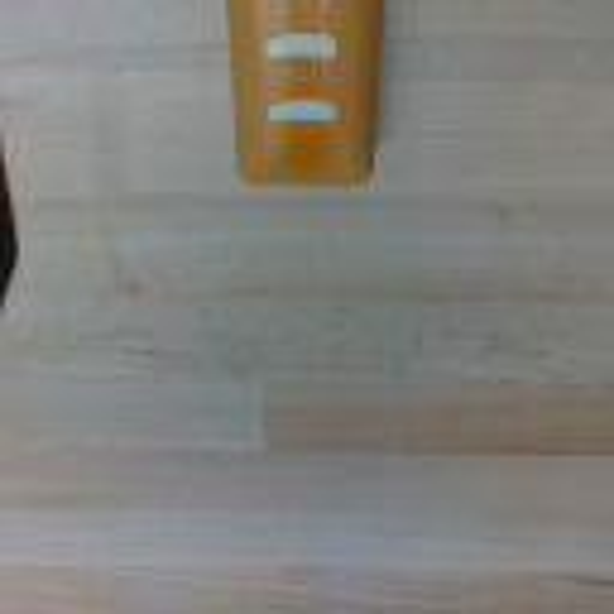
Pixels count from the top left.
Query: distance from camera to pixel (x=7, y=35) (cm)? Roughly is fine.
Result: 20
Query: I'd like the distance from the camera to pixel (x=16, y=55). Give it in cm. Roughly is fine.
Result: 20
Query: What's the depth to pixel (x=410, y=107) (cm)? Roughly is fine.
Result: 21
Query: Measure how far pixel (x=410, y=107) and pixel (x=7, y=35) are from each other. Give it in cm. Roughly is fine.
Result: 14
